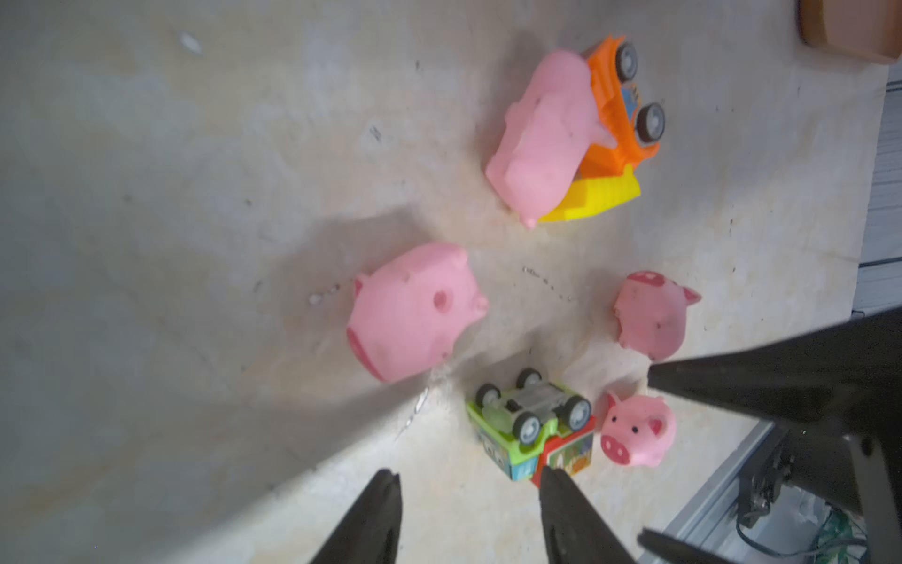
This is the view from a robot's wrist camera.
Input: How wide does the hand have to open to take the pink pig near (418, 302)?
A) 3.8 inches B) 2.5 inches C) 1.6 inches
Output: C
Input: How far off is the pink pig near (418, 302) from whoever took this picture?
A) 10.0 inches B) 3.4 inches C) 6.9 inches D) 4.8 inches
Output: B
